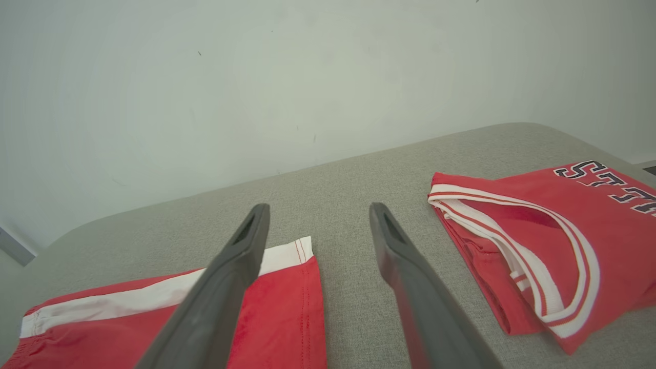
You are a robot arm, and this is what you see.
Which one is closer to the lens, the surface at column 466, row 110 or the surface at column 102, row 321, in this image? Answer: The surface at column 102, row 321.
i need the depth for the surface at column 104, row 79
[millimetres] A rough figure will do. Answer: Approximately 540 mm.
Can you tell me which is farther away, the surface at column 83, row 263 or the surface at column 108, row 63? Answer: The surface at column 108, row 63.
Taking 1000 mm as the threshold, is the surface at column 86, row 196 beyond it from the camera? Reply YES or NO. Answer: NO.
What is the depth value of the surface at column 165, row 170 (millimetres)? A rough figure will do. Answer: Approximately 660 mm.
